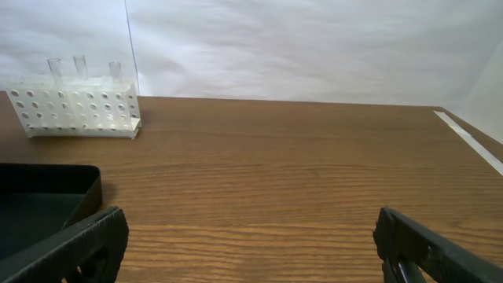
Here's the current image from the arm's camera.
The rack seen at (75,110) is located 0.447 metres from the end effector's fingertips.
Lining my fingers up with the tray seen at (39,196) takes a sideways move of 0.279 metres to the left.
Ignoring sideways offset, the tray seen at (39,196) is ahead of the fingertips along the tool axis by 0.147 metres.
